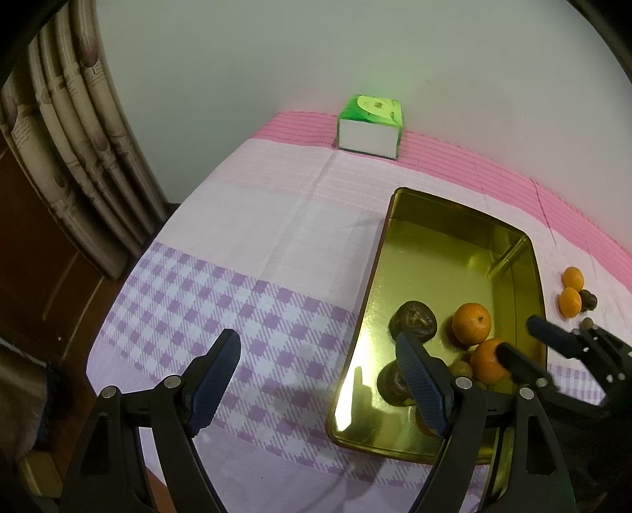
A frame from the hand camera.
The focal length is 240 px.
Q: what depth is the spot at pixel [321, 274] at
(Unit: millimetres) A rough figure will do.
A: The distance between the lens and the spot at pixel [321, 274] is 228 millimetres.
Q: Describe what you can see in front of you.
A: A table covered with a pink, white and purple checked cloth stands against a pale wall. On it are a shiny gold tray holding orange and dark round fruits, a few more small fruits to the right, and a green and white box at the back. Black gripper fingers reach in from the bottom and right, and a patterned curtain hangs on the left.
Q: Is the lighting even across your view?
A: No, the lower left corner is much darker.
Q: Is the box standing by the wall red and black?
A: No, it's green and white.
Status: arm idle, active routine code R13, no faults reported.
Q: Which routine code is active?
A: R13
